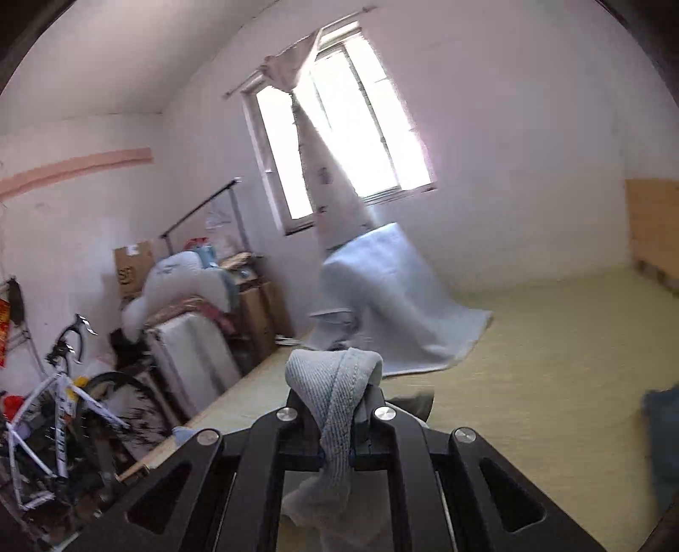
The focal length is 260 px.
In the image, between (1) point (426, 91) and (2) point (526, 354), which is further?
(1) point (426, 91)

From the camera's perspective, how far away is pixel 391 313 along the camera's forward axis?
3.074 feet

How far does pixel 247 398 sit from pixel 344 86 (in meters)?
1.65

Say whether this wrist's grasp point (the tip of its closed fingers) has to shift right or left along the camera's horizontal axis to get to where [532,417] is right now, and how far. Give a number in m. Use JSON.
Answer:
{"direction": "right", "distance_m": 0.439}

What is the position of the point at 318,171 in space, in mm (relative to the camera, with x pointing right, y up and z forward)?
(-76, 632, 1269)

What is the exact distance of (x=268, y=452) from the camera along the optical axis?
0.07 m

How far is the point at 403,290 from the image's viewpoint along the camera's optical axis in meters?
0.94

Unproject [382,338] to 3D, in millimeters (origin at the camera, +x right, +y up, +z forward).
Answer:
(183, -173, 974)

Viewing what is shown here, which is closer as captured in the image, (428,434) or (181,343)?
(428,434)

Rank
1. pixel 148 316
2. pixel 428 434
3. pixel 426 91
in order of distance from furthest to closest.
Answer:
pixel 148 316
pixel 426 91
pixel 428 434

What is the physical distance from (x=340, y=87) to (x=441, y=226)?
98.3 cm

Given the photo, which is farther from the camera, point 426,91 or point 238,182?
point 238,182

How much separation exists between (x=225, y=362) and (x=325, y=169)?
3.685ft

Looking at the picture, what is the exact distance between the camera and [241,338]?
5.032 ft

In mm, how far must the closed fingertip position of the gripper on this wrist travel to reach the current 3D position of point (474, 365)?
717

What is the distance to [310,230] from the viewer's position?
58.52 inches

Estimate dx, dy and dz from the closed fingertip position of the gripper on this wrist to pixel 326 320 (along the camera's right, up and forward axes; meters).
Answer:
(-0.034, -0.089, 1.053)

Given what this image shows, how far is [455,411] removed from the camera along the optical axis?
1.790 ft

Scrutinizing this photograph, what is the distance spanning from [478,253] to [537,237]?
32.8 cm

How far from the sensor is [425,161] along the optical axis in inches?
43.62

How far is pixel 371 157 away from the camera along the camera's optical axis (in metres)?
1.25

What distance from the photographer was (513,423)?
1.399 ft

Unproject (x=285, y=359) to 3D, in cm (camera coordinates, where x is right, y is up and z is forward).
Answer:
(-21.9, -30.8, 117.3)

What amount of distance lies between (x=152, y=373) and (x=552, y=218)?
2.38 m

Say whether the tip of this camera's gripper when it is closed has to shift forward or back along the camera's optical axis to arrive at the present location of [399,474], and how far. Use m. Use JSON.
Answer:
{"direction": "back", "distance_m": 0.072}

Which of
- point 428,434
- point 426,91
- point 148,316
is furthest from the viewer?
point 148,316

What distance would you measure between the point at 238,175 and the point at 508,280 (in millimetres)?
1746
